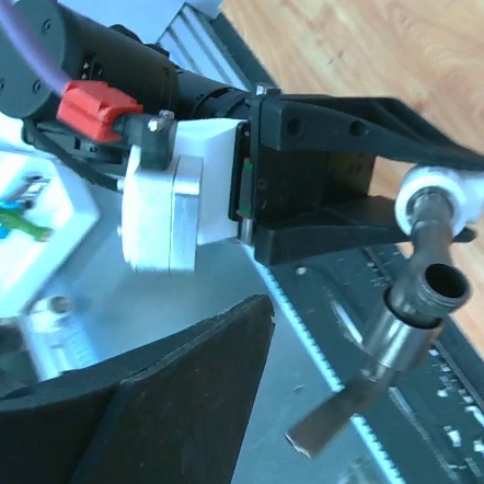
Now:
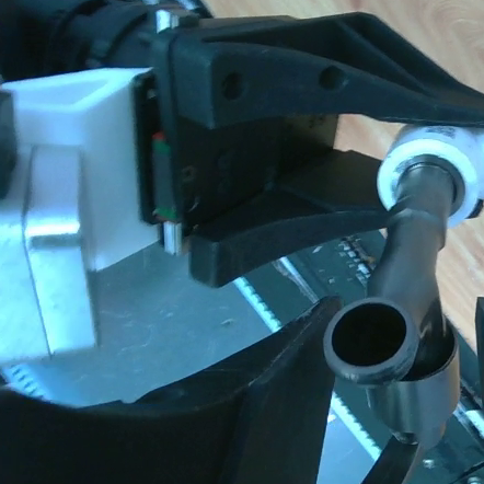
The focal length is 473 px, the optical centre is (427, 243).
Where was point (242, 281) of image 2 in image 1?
[314, 349]
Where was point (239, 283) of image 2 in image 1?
[311, 350]
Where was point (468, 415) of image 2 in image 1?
out of view
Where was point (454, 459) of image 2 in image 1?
out of view
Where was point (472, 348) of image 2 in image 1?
out of view
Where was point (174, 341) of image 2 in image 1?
hidden
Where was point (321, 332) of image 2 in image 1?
on the gripper
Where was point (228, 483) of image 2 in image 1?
on the gripper
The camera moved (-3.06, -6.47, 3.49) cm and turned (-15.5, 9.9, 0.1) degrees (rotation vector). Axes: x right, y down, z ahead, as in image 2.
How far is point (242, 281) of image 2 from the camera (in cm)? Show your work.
Same point in image 1: (314, 349)
Lens distortion: small
With the camera's turn undone = (314, 349) rotated by (15.5, -9.9, -0.1) degrees = (227, 222)
Parallax in y = 222 − 281 = -59 px
Pixels from centre = 222 − 243 = -21 px
Depth = (focal length × move down − pixels from centre × move ahead) / parallax = (473 × (-6.47) − (-21) × 3.49) / (-59) = (-3060.31 − (-73.29)) / (-59) = -2987.02 / (-59) = 50.6 cm
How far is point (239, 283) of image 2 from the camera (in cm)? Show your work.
Same point in image 1: (311, 350)
Lens distortion: small
With the camera's turn undone = (311, 350) rotated by (15.5, -9.9, -0.1) degrees = (223, 223)
Parallax in y = 223 − 283 = -60 px
Pixels from centre = 223 − 243 = -20 px
Depth = (focal length × move down − pixels from centre × move ahead) / parallax = (473 × (-6.47) − (-20) × 3.49) / (-60) = (-3060.31 − (-69.8)) / (-60) = -2990.51 / (-60) = 49.8 cm
